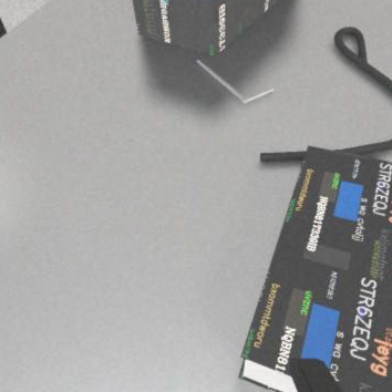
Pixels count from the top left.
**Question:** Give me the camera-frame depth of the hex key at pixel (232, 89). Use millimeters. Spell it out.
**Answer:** Three hundred thirty-three millimetres.

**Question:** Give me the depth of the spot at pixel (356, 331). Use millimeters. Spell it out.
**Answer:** One hundred sixty-three millimetres.

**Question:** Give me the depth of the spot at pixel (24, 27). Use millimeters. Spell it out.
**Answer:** Four hundred forty-six millimetres.

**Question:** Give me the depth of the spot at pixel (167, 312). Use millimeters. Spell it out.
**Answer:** Two hundred seven millimetres.

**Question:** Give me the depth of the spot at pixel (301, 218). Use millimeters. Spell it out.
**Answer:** Two hundred four millimetres.

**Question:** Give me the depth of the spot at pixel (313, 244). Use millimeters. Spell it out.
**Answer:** One hundred ninety-three millimetres.

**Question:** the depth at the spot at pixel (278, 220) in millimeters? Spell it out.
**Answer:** Two hundred forty-four millimetres.

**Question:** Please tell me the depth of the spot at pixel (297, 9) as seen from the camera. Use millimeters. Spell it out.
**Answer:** Four hundred twenty-five millimetres.

